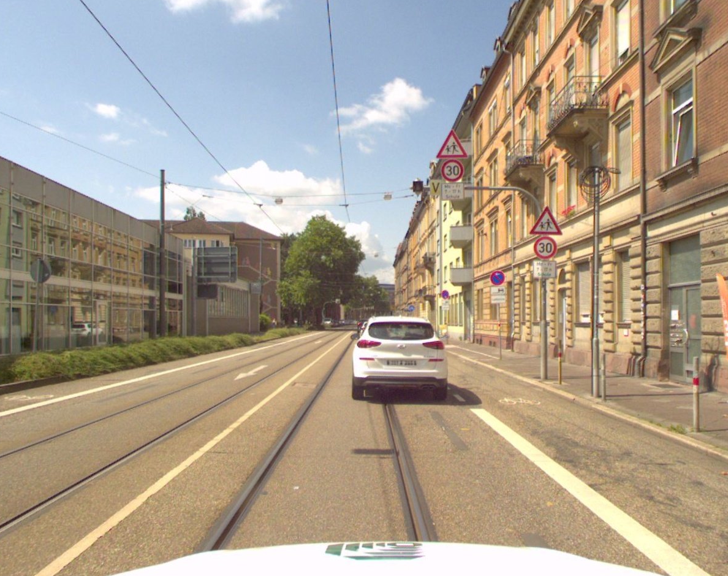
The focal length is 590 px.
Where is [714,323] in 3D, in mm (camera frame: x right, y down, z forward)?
(7123, 727, 12022)

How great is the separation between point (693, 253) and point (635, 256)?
234cm

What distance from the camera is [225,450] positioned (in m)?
6.87

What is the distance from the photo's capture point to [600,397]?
37.7ft

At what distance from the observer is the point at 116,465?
6201 mm

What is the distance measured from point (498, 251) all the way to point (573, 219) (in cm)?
1162

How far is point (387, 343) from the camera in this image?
1065cm

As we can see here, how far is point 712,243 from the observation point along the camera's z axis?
40.1ft

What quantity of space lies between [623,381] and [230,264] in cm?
3391

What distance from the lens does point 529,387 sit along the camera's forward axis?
46.4 ft

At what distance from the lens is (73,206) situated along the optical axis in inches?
1038

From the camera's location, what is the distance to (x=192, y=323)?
141 ft

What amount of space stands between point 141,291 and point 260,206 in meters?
16.2

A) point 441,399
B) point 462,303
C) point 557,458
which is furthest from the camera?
point 462,303

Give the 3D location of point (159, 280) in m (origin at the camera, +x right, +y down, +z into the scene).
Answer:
(-12.56, -0.39, 36.63)

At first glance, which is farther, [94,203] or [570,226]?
[94,203]

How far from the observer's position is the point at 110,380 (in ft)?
51.3

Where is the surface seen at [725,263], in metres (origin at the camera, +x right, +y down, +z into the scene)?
(7.11, -0.46, 11.70)

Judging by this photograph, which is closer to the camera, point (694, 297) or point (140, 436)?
point (140, 436)

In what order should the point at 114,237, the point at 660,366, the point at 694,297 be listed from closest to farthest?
the point at 694,297 < the point at 660,366 < the point at 114,237

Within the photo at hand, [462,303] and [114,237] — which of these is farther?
[462,303]

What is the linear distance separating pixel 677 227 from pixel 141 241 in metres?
28.8

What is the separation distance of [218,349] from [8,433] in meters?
22.5
